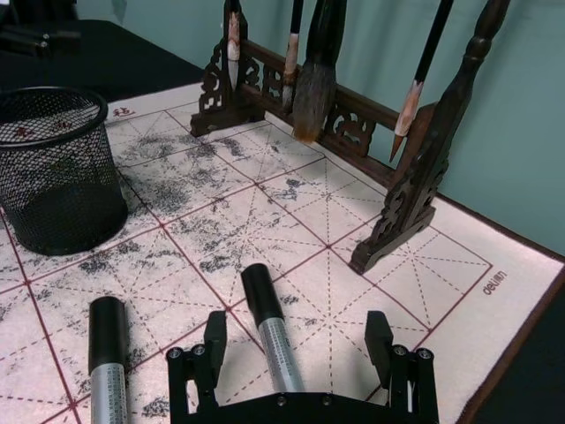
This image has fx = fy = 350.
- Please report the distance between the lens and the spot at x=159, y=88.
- About 50.1 cm
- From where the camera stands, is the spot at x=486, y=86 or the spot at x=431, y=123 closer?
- The spot at x=431, y=123
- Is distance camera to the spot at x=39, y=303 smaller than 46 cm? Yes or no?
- Yes
